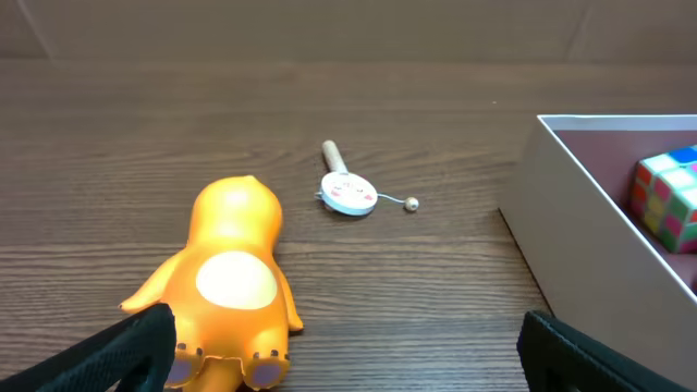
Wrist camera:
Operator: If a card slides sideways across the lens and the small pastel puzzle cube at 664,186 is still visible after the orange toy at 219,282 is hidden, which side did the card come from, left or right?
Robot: left
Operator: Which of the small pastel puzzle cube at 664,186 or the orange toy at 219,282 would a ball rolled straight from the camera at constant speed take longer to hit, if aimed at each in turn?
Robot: the small pastel puzzle cube
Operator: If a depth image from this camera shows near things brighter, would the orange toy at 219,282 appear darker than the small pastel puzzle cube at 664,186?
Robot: no
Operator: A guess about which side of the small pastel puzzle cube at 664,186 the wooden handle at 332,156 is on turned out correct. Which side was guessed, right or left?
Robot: left
